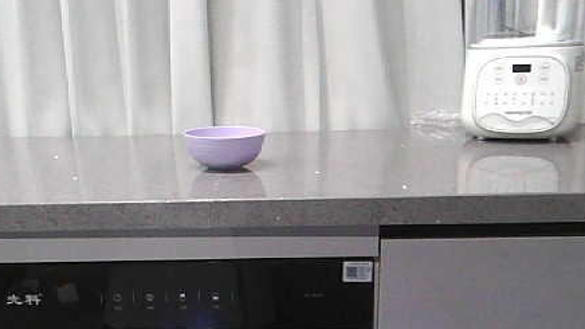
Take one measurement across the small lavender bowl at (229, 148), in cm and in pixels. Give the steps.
Physical size ≈ 11.4 cm
Edge pixels: (188, 148), (260, 148)
Size in the image = 260 - 188 = 72 px
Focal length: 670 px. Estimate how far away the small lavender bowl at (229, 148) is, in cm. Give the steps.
Distance from the camera = focal length · physical size / size in the image = 670 · 11.4 / 72 = 106.1 cm
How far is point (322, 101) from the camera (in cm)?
146.8
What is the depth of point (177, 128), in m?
1.49
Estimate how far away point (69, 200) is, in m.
0.91
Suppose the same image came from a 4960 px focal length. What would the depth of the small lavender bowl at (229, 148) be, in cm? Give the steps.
Distance from the camera = focal length · physical size / size in the image = 4960 · 11.4 / 72 = 785.3 cm
